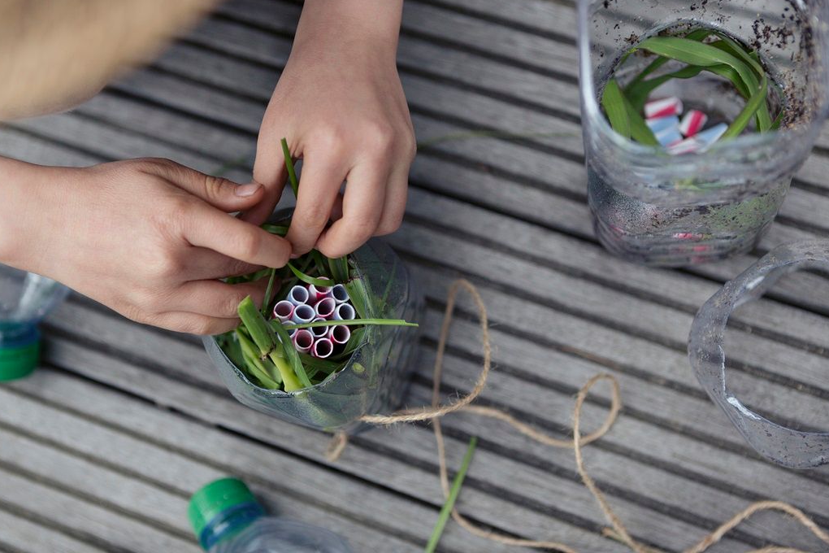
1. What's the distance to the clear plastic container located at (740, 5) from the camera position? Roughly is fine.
The depth of the clear plastic container located at (740, 5) is 0.52 m.
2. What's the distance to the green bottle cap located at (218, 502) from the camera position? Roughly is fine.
The depth of the green bottle cap located at (218, 502) is 0.55 m.
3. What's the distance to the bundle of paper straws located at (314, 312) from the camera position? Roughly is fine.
The depth of the bundle of paper straws located at (314, 312) is 0.49 m.
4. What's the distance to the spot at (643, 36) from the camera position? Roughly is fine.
The depth of the spot at (643, 36) is 0.52 m.
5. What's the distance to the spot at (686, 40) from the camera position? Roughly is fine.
The depth of the spot at (686, 40) is 0.50 m.
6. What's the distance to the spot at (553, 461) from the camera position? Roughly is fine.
The depth of the spot at (553, 461) is 0.57 m.
